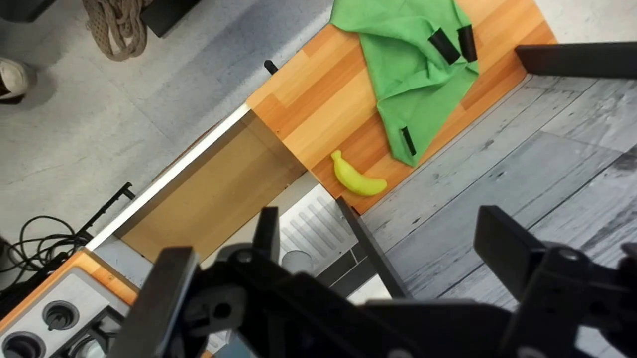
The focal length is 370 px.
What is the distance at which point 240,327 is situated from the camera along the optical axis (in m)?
0.113

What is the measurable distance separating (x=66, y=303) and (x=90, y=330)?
0.171ft

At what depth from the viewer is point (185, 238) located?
0.637m

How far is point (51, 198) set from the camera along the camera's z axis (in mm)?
1074

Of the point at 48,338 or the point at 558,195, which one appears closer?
the point at 558,195

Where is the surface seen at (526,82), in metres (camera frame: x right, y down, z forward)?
(0.296, -0.138, 0.519)

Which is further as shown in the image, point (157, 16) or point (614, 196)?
point (157, 16)

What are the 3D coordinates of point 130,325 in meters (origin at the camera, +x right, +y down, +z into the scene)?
(-0.044, 0.034, 0.085)

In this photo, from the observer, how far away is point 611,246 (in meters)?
0.274

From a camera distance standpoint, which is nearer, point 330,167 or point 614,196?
point 614,196

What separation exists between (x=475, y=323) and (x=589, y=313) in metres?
0.053

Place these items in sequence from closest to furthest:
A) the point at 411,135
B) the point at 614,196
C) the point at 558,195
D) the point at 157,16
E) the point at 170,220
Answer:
1. the point at 614,196
2. the point at 558,195
3. the point at 411,135
4. the point at 170,220
5. the point at 157,16

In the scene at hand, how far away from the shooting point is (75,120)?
1029 millimetres

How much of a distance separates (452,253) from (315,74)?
0.943 feet

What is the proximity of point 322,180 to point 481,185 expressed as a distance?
22.1cm

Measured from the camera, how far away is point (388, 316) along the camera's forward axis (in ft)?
0.289

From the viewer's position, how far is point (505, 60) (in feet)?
1.695

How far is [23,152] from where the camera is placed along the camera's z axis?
1.039m

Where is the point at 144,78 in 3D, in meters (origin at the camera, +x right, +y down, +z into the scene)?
(-0.480, -0.278, 1.007)

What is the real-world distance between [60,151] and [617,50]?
124.2cm

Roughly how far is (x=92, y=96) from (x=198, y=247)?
65.8 cm

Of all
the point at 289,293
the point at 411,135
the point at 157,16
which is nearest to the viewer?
the point at 289,293

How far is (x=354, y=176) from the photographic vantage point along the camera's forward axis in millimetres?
529
